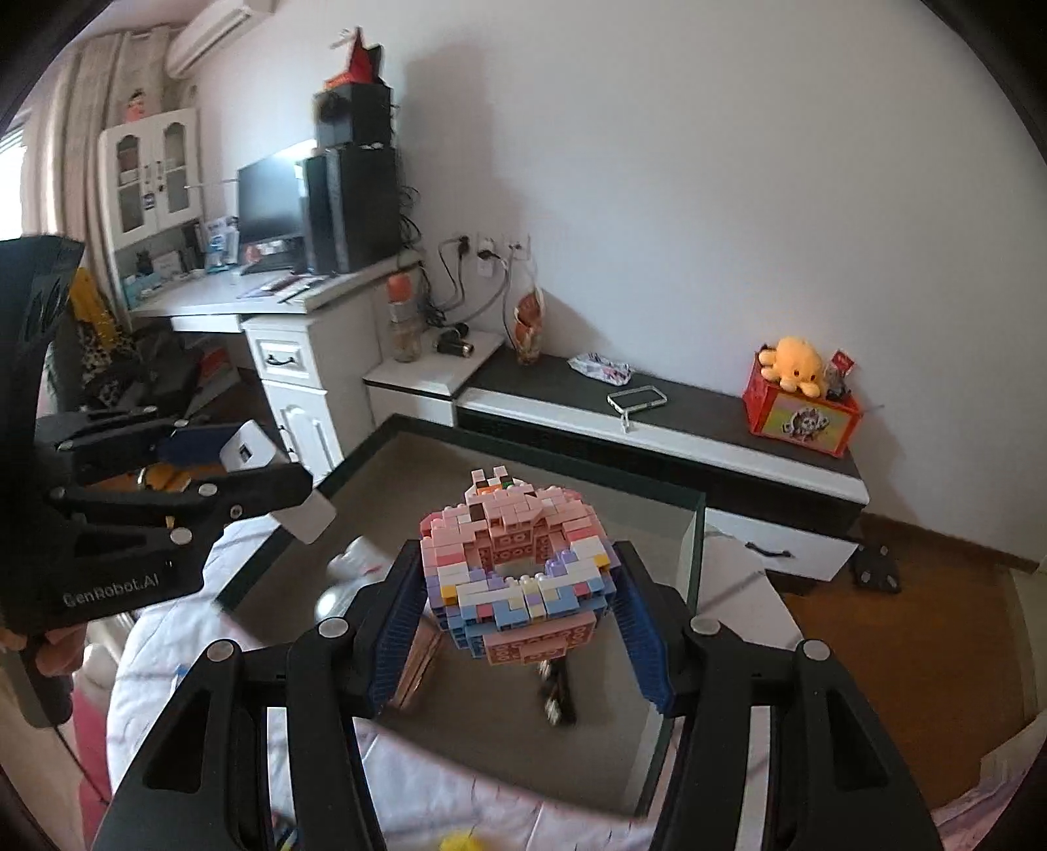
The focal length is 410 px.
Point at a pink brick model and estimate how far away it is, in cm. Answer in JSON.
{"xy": [529, 618], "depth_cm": 8.8}
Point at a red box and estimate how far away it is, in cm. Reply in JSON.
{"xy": [816, 423], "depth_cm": 86.8}
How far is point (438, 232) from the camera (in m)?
1.15
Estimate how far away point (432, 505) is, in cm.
34.1
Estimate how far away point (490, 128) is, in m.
0.90
